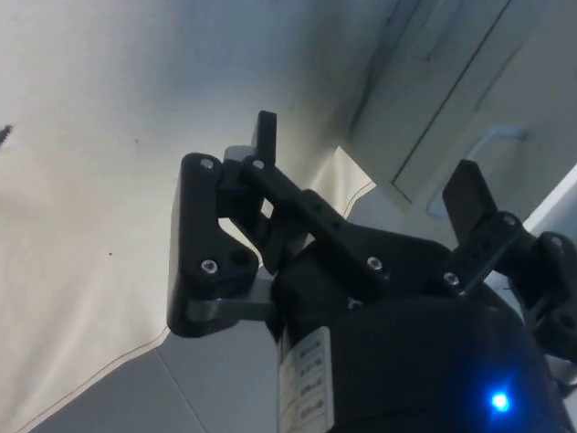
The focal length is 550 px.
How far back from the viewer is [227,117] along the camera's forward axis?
506mm

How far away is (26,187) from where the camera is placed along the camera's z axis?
426 mm

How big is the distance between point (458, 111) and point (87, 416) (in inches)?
46.27

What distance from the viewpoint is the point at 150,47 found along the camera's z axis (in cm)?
40.3

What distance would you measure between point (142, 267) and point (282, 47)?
277 mm

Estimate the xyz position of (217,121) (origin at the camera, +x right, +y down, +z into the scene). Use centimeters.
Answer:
(-6.4, -8.6, 50.1)

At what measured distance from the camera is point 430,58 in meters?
0.528

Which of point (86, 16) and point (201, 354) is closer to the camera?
point (86, 16)

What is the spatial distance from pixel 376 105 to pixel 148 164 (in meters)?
0.249

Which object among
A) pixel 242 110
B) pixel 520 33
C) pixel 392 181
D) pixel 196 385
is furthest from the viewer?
pixel 196 385

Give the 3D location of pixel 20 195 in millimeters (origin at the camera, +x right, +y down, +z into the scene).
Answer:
(-205, -16, 429)

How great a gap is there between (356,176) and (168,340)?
863 mm

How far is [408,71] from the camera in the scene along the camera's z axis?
0.550m

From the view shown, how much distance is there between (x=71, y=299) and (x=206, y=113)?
9.46 inches

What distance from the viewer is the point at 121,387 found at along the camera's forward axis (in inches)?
53.07

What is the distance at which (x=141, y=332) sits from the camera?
0.702 m

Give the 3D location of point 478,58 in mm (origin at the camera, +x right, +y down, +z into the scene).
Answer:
(166, -137, 491)

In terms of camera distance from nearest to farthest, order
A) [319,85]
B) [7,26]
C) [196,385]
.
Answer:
[7,26] < [319,85] < [196,385]

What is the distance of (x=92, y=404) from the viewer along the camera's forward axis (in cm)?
133.7

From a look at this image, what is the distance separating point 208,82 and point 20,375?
0.390 meters

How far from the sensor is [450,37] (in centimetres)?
50.8

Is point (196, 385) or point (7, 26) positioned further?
point (196, 385)
